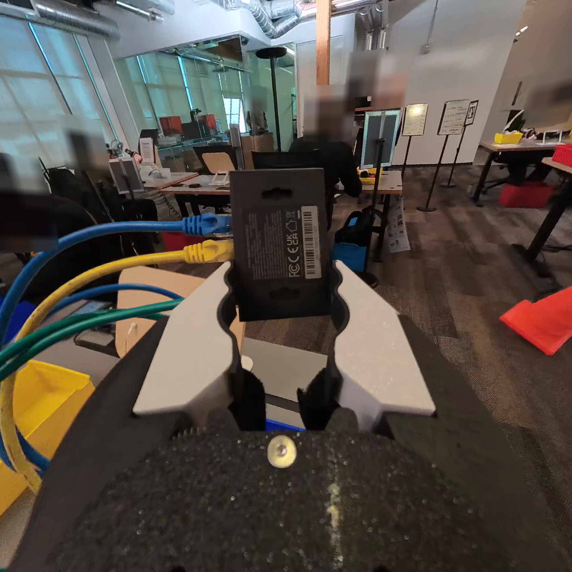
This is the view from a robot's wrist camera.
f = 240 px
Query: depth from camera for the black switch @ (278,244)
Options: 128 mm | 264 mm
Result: 128 mm
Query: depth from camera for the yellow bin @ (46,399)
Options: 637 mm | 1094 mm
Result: 637 mm
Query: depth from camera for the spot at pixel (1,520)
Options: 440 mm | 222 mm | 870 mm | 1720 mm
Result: 440 mm
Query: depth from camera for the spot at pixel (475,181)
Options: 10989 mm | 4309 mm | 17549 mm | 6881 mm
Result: 4309 mm
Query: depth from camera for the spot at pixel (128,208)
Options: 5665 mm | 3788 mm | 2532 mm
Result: 2532 mm
